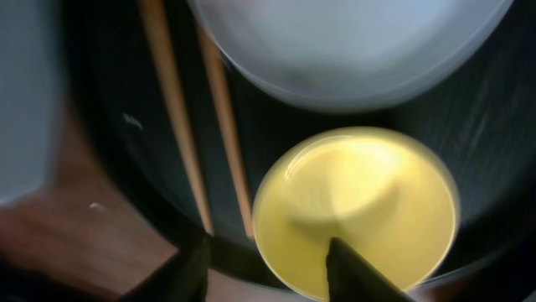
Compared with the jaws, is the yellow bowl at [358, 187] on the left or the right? right
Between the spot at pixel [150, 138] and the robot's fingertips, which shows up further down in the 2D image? the robot's fingertips
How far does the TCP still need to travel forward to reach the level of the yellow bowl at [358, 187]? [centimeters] 10.3
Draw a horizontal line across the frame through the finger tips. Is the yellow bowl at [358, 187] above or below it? above
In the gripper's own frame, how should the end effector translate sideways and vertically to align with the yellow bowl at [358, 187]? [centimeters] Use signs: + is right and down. [6.9, 3.9]
